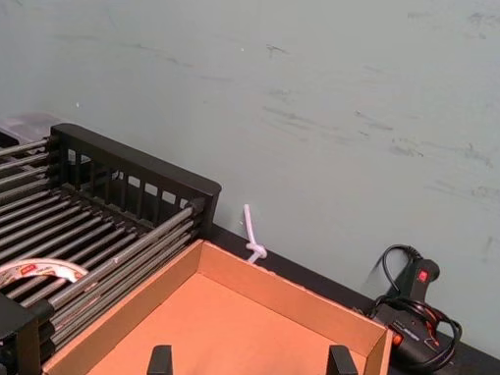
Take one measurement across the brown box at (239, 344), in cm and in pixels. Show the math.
Actual size ≈ 26.3 cm
Endpoints: (65, 346), (390, 343)
Size in pixels = sqrt((390 - 65)^2 + (346 - 343)^2) = 325 px
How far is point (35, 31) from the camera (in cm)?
53.0
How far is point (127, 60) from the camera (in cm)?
48.2
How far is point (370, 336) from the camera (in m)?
0.362
